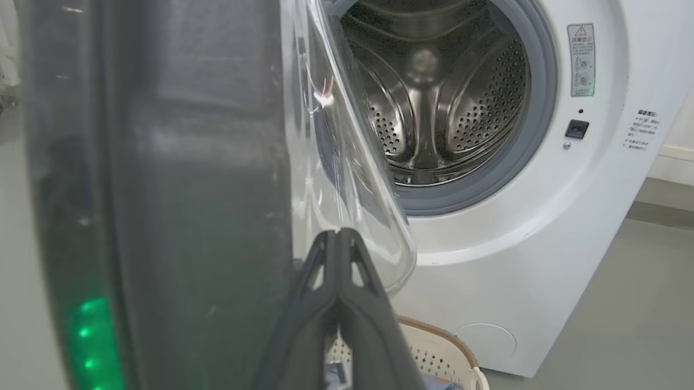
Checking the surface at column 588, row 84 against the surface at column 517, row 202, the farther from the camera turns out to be the surface at column 517, row 202.
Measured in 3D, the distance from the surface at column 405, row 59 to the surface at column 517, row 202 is 39 centimetres.
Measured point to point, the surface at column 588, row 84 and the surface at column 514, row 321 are 36 centimetres apart.
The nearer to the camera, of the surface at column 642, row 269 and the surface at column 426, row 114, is the surface at column 426, row 114.
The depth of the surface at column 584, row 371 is 66 centimetres.
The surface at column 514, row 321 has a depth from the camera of 57 centimetres.
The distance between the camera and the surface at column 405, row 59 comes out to 73 centimetres.
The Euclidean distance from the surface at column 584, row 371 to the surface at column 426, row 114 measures 56 centimetres.
